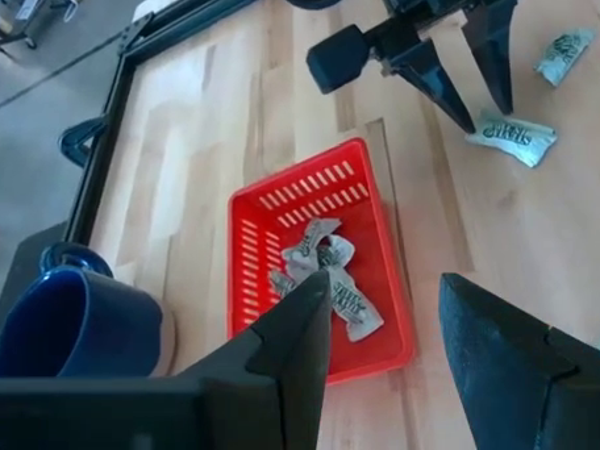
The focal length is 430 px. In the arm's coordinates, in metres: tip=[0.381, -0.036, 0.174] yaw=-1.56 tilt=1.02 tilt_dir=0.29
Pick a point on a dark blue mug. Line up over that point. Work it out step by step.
Dark blue mug: at (87, 329)
Spot straight below the gripper: (488, 408)
Offset right in the image ≈ -0.238 m
Offset up in the image ≈ 0.053 m
Image right, in the arm's axes = (cos(yaw), sin(yaw)) = (cos(-1.56), sin(-1.56)) = (0.011, -1.000)
Image up, in the arm's axes = (-sin(yaw), cos(yaw)) = (1.000, 0.011)
Move = offset right × image right + offset up × image up = -0.238 × (0.011, -1.000) + 0.053 × (1.000, 0.011) = (0.050, 0.239) m
New position = tip + move = (0.381, -0.036) + (0.050, 0.239) = (0.431, 0.203) m
Distance to move = √(0.050² + 0.239²) = 0.244 m
Lined up before moving (within 0.02 m)? 0.244 ≥ 0.02, so no
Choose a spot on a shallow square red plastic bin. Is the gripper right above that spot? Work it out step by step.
Shallow square red plastic bin: at (324, 187)
Spot straight below the gripper: (488, 408)
Offset right in the image ≈ -0.084 m
Offset up in the image ≈ 0.150 m
Image right, in the arm's axes = (cos(yaw), sin(yaw)) = (cos(-1.56), sin(-1.56)) = (0.011, -1.000)
Image up, in the arm's axes = (-sin(yaw), cos(yaw)) = (1.000, 0.011)
Move = offset right × image right + offset up × image up = -0.084 × (0.011, -1.000) + 0.150 × (1.000, 0.011) = (0.149, 0.086) m
New position = tip + move = (0.381, -0.036) + (0.149, 0.086) = (0.530, 0.050) m
Distance to move = √(0.149² + 0.086²) = 0.172 m
Lined up (within 0.02 m)? 0.172 ≥ 0.02, so no
